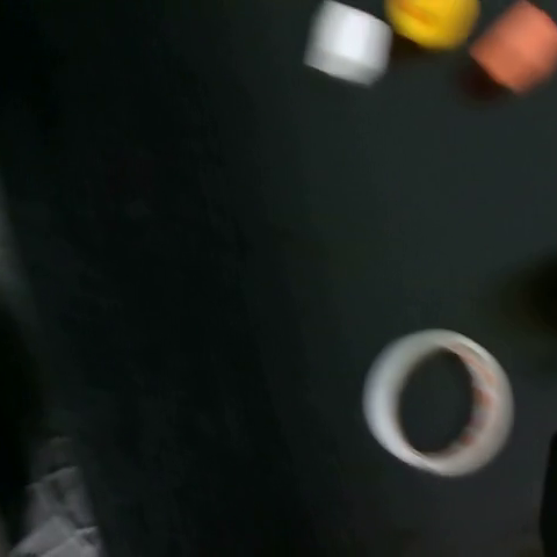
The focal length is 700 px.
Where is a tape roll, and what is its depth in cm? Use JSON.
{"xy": [474, 449], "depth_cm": 50.6}
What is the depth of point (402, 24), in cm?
51.3
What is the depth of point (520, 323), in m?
0.53
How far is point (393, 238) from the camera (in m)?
0.51
